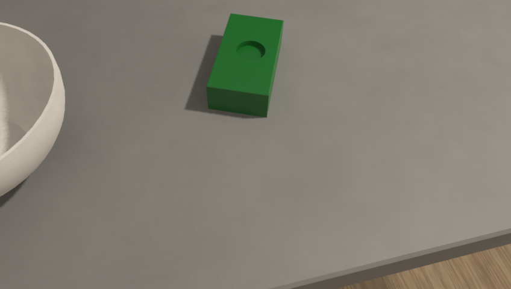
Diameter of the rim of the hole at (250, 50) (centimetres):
2
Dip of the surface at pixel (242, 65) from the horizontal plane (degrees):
0
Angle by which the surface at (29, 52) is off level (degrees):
76
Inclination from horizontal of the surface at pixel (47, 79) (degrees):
61
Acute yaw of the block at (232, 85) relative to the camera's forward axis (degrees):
7
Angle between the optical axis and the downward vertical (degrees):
36
